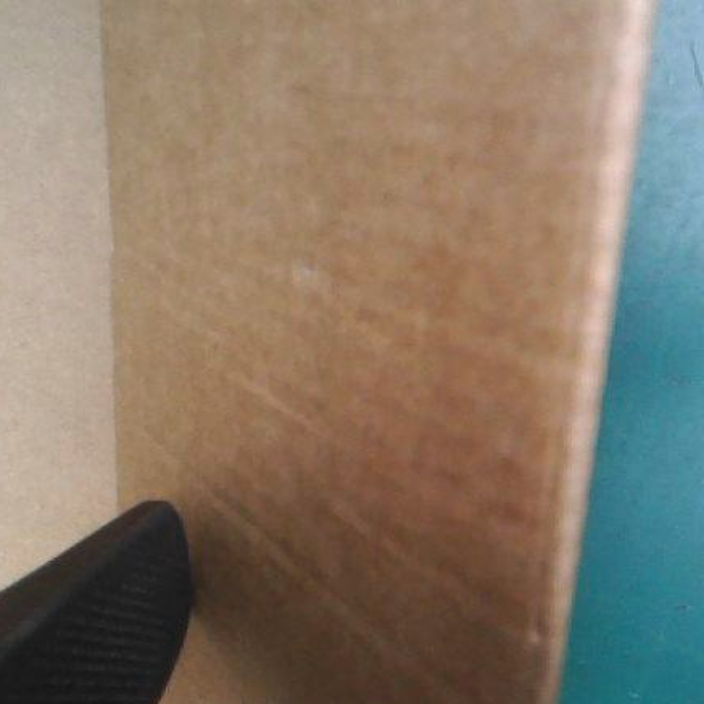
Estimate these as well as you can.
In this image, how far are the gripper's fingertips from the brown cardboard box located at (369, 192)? 0.062 meters
